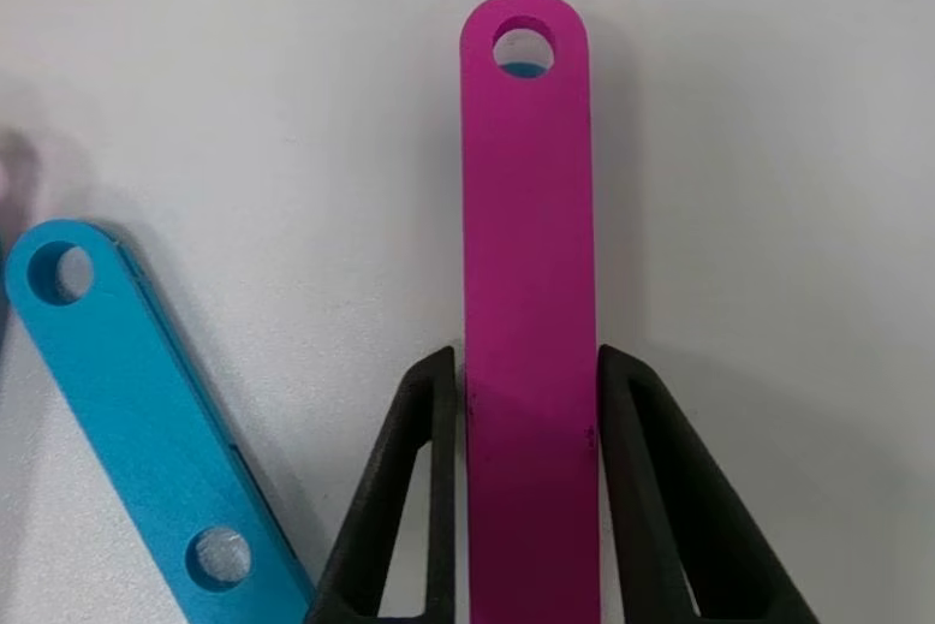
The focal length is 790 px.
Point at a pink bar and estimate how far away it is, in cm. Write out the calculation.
Position in the image: (531, 325)
Endpoints: (465, 375), (595, 373)
Apparent size = √((595 − 465)² + (375 − 373)²) = 130 px
True size ≈ 1.9 cm
Depth = focal length × true size / apparent size = 790 × 1.9 / 130 = 11.5 cm
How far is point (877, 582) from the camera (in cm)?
12.7
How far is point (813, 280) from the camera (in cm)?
12.8
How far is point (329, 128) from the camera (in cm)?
12.8
